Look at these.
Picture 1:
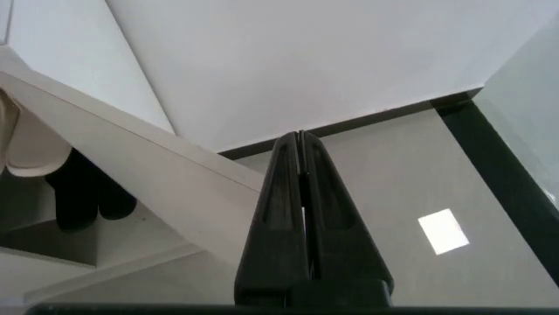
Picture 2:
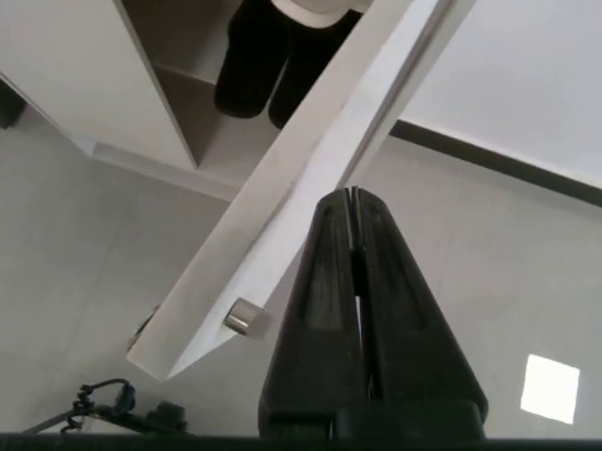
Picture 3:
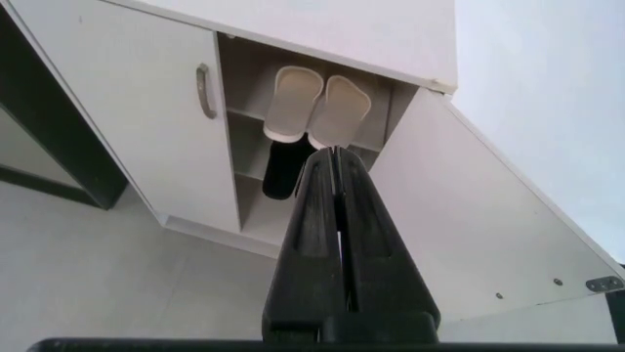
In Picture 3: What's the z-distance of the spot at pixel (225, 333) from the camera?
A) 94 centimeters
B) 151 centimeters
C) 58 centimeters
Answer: A
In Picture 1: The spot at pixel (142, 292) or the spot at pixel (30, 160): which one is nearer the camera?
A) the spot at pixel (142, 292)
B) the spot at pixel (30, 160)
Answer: B
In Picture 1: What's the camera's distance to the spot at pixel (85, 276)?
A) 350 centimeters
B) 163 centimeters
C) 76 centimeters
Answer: C
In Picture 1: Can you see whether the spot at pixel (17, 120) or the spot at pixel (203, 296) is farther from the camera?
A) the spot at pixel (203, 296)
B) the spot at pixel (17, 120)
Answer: A
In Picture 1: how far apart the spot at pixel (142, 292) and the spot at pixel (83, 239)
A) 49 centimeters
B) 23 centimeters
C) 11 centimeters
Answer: B
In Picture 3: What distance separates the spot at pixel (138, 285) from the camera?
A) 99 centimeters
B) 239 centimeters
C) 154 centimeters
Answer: A
